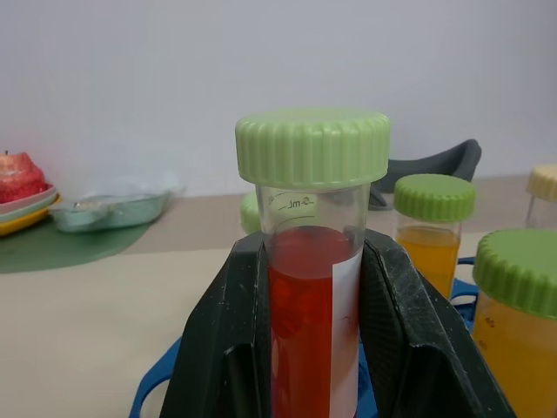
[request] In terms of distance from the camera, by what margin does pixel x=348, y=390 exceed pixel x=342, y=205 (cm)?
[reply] 2.0 cm
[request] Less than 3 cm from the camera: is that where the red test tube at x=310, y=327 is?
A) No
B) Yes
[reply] A
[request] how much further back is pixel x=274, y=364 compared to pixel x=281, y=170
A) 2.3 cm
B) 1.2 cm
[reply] A
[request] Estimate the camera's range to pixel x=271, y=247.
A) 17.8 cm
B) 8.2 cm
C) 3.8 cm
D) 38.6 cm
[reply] B
